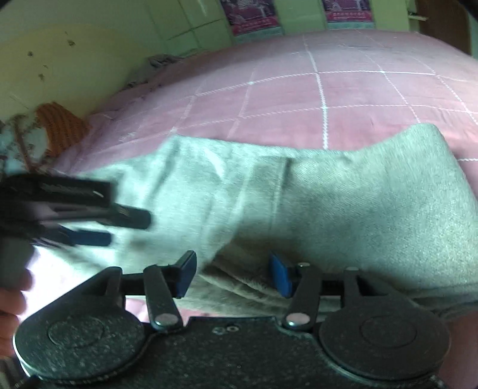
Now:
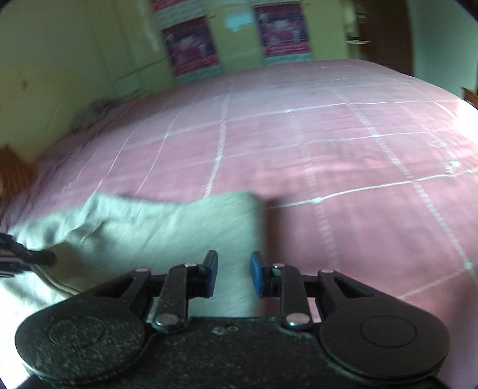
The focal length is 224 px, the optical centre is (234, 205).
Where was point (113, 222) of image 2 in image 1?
[208, 165]
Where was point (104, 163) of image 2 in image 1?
[175, 110]
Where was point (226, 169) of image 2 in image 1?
[338, 118]
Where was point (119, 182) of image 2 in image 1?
[202, 127]
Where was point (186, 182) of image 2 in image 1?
[293, 128]
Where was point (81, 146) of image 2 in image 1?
[140, 98]
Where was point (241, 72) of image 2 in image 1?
[309, 33]
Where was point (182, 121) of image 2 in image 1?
[264, 71]
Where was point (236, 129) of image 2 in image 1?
[333, 82]
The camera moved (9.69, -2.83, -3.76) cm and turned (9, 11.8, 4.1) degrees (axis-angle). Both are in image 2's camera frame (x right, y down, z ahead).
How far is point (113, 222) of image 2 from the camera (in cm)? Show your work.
In image 1: (208, 165)
Lens distortion: too large to triangulate
Depth ≈ 31.3 cm
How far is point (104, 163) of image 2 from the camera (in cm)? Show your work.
In image 1: (175, 110)
Lens distortion: too large to triangulate
Depth ≈ 55.8 cm
